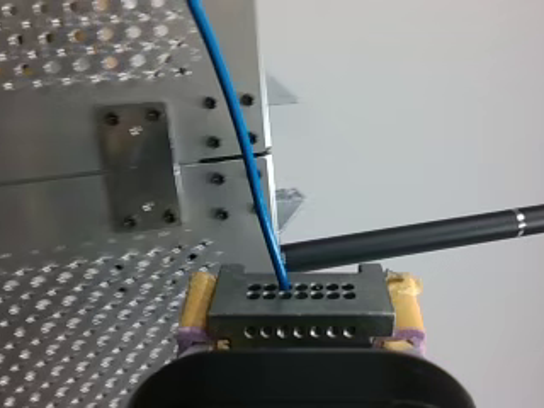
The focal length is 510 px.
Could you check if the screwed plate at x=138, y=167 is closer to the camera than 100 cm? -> Yes.
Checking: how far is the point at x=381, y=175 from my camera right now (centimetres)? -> The z-distance from the camera to the point at x=381, y=175 is 48.6 cm.
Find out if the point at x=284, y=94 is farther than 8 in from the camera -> Yes.
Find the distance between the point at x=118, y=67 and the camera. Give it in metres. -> Seen from the camera, the point at x=118, y=67 lies at a depth of 0.391 m.
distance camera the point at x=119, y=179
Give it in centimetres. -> From the viewpoint of this photo, the point at x=119, y=179 is 40.5 cm away.
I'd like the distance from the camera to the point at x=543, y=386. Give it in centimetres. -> In this image, the depth of the point at x=543, y=386 is roughly 56.4 cm.
